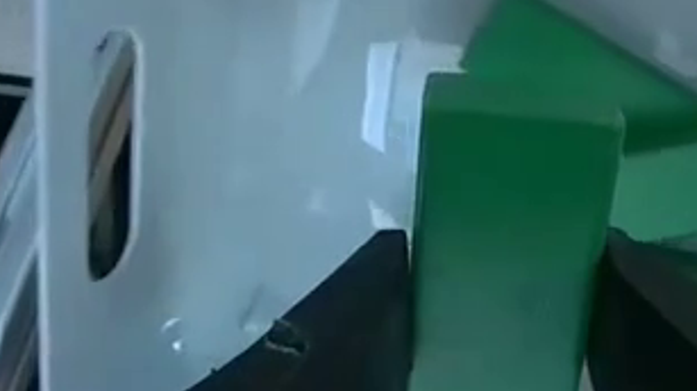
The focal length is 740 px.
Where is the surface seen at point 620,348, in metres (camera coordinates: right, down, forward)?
(0.032, 0.018, 0.086)

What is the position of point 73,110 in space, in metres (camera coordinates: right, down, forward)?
(-0.052, -0.017, 0.147)

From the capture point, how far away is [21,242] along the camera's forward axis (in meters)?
0.185

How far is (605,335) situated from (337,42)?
0.130m

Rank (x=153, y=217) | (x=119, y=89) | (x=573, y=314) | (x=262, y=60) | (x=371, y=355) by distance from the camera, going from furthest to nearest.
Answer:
(x=262, y=60)
(x=153, y=217)
(x=119, y=89)
(x=573, y=314)
(x=371, y=355)

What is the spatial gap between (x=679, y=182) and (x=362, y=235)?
0.295ft

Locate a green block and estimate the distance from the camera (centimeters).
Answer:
(509, 212), 9.1 centimeters

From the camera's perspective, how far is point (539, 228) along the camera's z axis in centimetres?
9.1

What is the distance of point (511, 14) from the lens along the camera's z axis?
0.580 feet

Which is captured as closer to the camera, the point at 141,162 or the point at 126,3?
the point at 126,3

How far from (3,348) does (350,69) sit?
4.20 inches

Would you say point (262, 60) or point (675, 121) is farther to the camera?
point (262, 60)

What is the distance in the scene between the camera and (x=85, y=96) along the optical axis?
15.0cm

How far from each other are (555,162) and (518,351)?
26mm

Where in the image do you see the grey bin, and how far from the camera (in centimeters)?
(207,7), 18.6 centimeters

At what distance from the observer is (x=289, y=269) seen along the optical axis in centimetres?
22.6

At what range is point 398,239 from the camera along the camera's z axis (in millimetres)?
101

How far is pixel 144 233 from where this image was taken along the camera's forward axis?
18.5 centimetres

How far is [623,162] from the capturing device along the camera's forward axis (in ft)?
0.549
